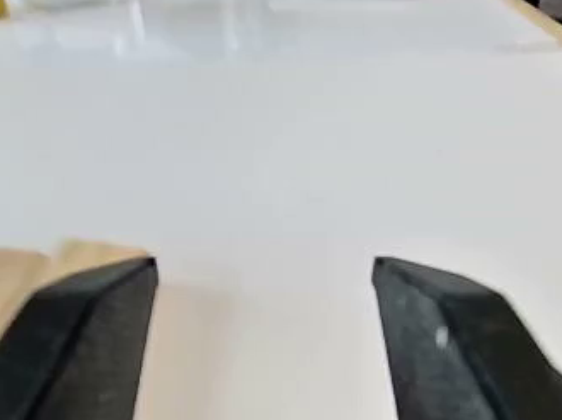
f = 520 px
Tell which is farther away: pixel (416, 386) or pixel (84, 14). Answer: Pixel (84, 14)
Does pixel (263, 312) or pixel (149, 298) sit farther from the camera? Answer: Pixel (263, 312)
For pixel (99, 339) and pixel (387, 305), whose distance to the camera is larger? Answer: Pixel (387, 305)
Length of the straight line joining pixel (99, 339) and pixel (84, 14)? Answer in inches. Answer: ~16.7 inches
